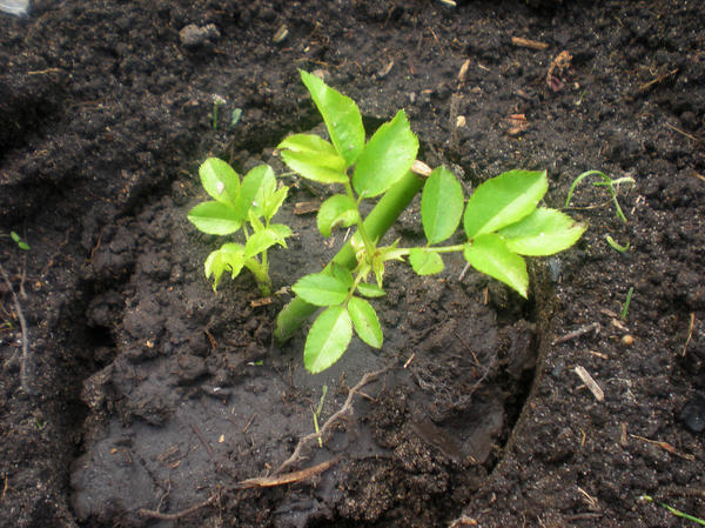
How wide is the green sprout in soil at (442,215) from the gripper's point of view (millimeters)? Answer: roughly 76 mm
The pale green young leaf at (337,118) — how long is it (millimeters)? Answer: close to 29 mm
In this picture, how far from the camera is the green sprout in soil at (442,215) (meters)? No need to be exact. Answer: Looks like 0.20 m.
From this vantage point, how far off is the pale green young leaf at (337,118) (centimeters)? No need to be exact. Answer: Depth: 19 cm.
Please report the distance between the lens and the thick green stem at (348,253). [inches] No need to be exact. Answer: I'd say 9 in.
